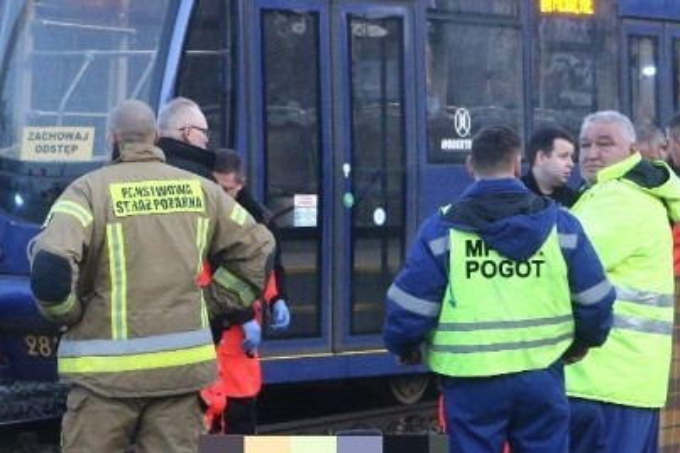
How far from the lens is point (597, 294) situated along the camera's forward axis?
652 centimetres

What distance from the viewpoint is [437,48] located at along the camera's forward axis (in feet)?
42.8

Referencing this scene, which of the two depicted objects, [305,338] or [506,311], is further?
[305,338]

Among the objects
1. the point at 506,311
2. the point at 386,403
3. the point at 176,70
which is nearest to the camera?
the point at 506,311

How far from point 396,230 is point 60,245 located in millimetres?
6253

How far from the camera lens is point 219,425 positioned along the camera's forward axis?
27.6 feet

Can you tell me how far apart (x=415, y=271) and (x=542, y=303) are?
0.44 metres

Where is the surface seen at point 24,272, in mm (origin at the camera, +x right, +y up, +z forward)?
(-1959, -290, 12169)

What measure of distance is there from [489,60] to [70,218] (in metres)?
7.07

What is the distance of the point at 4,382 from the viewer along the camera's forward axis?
42.0 ft

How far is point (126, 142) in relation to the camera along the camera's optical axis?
7006mm

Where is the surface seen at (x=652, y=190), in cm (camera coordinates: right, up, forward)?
(117, 14, 719)

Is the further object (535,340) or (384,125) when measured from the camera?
(384,125)

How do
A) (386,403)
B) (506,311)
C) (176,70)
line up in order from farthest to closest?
(386,403)
(176,70)
(506,311)

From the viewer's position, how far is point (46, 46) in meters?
12.5

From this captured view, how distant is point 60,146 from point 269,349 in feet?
6.03

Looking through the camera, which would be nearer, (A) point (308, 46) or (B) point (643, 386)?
(B) point (643, 386)

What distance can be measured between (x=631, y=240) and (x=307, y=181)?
528 centimetres

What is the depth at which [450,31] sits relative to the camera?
1316 centimetres

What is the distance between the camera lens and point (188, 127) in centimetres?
806

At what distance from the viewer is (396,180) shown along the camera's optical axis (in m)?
12.7

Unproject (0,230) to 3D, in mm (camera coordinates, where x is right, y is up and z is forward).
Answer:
(-2147, -27, 12415)

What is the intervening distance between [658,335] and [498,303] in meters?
1.02
